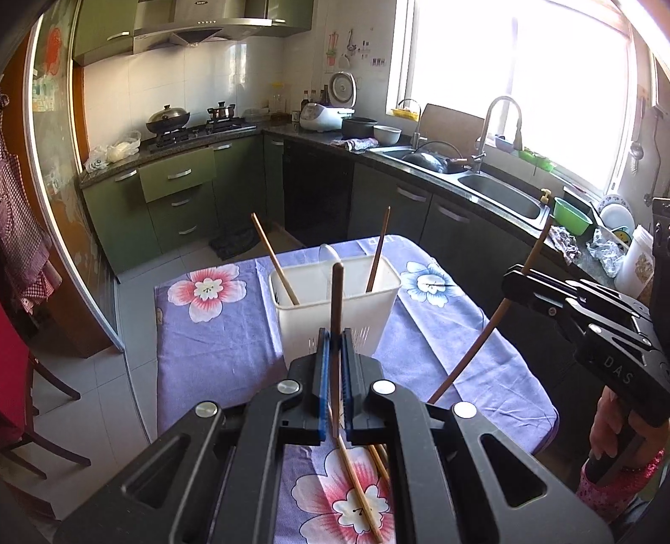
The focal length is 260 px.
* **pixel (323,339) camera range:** 114 millimeters
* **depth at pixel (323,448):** 276 millimeters
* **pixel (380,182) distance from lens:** 1022 millimeters
